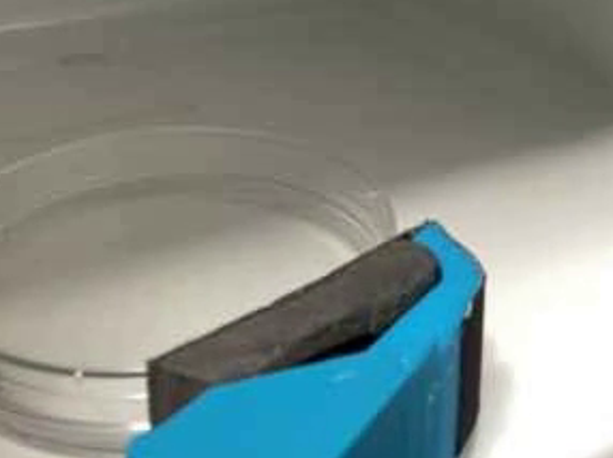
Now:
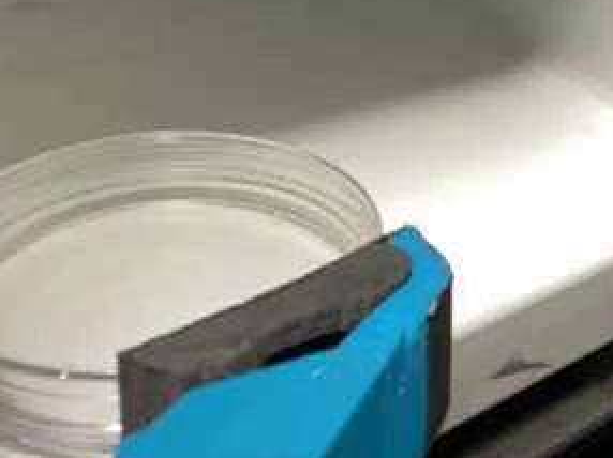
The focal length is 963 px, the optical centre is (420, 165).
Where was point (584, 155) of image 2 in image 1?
out of view
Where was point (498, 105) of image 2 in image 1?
[601, 173]
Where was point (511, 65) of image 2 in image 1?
out of view
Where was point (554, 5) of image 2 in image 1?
out of view
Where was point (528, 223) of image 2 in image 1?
out of view
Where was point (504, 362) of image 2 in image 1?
out of view
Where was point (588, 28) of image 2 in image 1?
out of view
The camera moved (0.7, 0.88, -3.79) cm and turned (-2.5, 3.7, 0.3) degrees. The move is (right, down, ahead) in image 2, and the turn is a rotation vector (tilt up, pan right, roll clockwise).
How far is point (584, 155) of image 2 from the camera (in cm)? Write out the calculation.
Match in image 1: out of view, so can't triangulate
Estimated depth: about 26.0 cm
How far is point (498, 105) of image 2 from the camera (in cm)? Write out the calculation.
Match in image 1: (601, 173)
Lens distortion: small
With the camera's turn undone = (601, 173) rotated by (2.5, -3.7, -0.3) degrees = (537, 130)
Disparity in x = 537 - 498 = 39 px
Pixels from centre = 537 - 420 = 117 px
Depth = (focal length * move right - pixels from centre * move ahead) / disparity = (963 * 0.7 - 117 * (-3.79)) / 39 = (674.1 - (-443.43)) / 39 = 1117.53 / 39 = 28.7 cm
